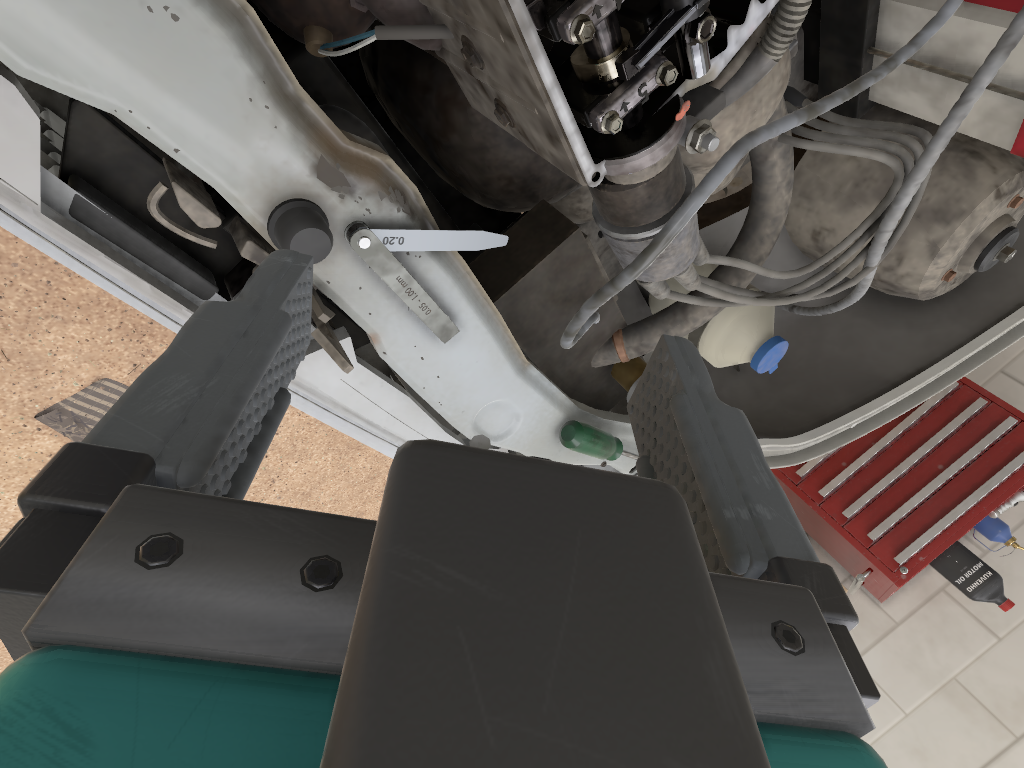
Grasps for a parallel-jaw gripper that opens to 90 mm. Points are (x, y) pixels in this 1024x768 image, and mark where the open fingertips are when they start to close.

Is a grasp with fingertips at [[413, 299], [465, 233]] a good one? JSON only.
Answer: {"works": false, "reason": "too_narrow"}

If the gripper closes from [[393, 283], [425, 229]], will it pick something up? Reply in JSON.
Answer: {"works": false, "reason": "too_narrow"}

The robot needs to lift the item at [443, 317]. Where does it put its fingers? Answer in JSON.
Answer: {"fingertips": [[384, 317], [453, 198]]}

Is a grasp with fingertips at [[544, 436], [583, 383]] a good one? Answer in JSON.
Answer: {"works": false, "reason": "misses"}

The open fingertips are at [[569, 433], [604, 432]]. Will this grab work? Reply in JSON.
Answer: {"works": false, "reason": "too_narrow"}

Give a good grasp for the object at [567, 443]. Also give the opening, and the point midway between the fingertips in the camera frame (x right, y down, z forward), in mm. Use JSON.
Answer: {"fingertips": [[572, 452], [603, 412]], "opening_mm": 54, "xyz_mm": [75, 49, 556]}

